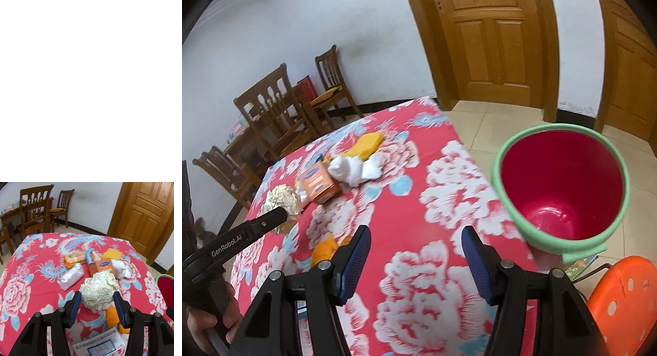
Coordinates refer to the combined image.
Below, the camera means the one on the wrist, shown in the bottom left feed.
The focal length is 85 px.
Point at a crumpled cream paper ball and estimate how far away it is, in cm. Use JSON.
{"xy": [98, 289], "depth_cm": 10.8}
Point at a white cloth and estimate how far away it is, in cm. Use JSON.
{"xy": [120, 268], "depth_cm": 20.2}
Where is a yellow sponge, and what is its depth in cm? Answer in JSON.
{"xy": [112, 254], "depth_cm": 30.3}
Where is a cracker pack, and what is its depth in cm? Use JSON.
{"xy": [75, 258], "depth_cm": 23.7}
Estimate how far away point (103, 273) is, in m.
0.125
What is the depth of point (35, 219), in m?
0.666
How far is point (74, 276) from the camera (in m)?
0.192
